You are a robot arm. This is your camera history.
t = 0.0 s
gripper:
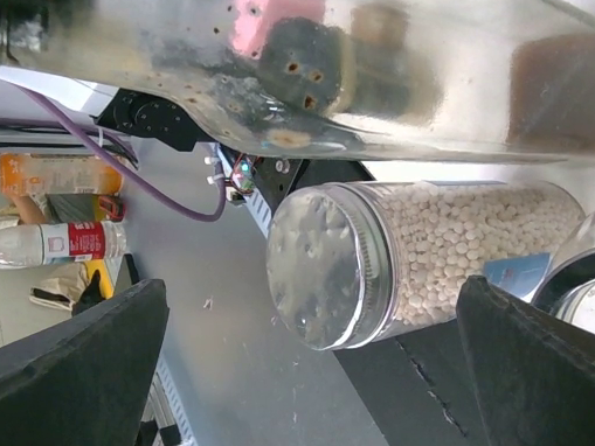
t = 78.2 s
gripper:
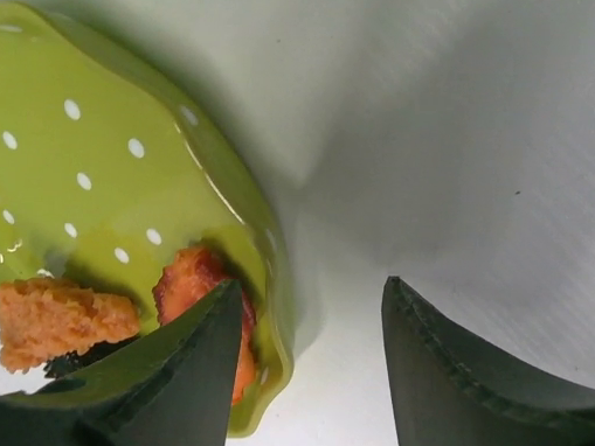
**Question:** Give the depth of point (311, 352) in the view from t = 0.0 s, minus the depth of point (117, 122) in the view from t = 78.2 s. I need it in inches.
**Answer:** 10.4

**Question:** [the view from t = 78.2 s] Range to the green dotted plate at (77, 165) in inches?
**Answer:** 7.7

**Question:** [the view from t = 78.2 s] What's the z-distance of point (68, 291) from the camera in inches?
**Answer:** 8.7

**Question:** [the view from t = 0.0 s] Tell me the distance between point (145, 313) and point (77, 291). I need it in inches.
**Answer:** 110.0

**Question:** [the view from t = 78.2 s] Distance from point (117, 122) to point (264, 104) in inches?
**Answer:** 2.2

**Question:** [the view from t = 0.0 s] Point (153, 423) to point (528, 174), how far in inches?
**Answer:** 27.7

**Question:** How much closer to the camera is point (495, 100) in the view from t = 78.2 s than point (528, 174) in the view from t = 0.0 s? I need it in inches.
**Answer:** 5.6

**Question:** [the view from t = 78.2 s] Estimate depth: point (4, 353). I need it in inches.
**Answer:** 8.9

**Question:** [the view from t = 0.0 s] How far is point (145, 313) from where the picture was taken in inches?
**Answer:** 5.2

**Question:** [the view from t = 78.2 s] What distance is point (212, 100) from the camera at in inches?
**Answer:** 6.2

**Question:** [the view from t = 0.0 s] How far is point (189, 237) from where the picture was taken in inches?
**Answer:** 25.0

